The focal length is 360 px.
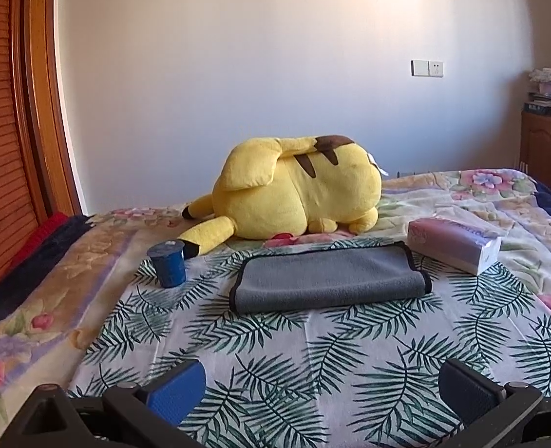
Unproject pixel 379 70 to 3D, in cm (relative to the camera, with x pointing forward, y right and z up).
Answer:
(160.6, 47.4, 76.3)

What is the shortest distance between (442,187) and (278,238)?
1.827 ft

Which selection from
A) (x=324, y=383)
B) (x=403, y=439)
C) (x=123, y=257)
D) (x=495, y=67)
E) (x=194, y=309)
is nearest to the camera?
(x=403, y=439)

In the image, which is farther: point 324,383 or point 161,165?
point 161,165

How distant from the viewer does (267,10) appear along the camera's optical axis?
5.015ft

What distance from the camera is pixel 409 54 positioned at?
156.6cm

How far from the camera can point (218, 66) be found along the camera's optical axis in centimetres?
162.7

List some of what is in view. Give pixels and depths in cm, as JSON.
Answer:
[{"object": "tissue pack", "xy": [455, 245], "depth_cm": 53.9}, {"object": "small blue cup", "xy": [169, 262], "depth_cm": 58.3}, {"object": "palm-leaf cloth", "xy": [321, 354], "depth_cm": 39.7}, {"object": "yellow plush toy", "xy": [296, 186], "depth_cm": 78.0}, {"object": "grey towel", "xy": [326, 279], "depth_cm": 54.4}]

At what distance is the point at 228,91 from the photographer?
5.480 ft

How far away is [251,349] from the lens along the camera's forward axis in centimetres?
42.3

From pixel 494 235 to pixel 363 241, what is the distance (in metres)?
0.25

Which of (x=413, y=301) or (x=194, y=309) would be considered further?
(x=194, y=309)

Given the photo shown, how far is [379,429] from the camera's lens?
0.28 metres

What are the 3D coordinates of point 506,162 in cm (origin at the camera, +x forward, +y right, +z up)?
(170.2, 125.7, 38.8)

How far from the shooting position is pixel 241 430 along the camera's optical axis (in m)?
0.30

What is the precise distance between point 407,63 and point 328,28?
0.42 m

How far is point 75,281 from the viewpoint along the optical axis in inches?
25.56

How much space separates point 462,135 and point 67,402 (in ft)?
6.46
